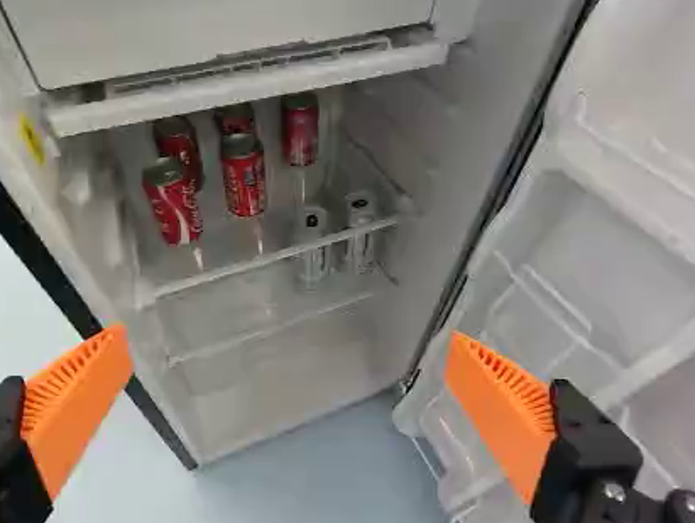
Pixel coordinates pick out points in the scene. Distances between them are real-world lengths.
Straight-line distance, the spot at <83, 203> to the spot at <355, 408>: 61.0 cm.
Of the pair the spot at <193, 462> and the spot at <541, 12>, the one farther out is the spot at <193, 462>.
Measured from the camera, the farther of the spot at <355, 408> and the spot at <60, 456> is the spot at <355, 408>.
From where the picture was taken, the spot at <83, 203> is about 33.2 cm away.
The camera is separated from the spot at <384, 310> by 76.8 cm.
The spot at <535, 33> is at a depth of 35.4 cm.
